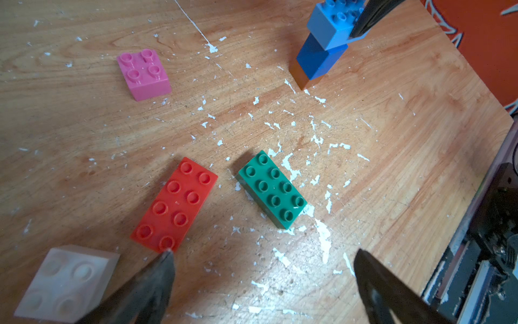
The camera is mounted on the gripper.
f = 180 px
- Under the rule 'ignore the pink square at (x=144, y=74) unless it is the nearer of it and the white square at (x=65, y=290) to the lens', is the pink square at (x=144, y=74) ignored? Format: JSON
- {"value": "yes"}
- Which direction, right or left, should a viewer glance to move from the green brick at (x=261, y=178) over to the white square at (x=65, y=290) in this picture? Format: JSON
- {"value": "left"}
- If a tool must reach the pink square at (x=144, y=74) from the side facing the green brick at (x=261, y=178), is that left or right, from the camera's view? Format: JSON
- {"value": "right"}
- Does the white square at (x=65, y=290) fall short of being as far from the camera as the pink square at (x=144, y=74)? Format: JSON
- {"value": "yes"}
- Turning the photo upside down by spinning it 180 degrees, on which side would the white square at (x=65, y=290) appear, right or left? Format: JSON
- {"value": "right"}
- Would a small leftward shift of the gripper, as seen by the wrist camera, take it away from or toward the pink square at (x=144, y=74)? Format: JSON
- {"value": "toward"}
